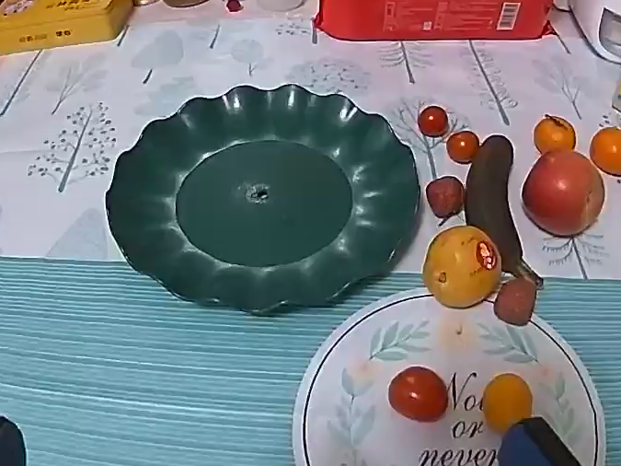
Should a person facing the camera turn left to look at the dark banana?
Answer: Yes.
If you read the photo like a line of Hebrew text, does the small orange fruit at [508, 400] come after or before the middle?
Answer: Before.
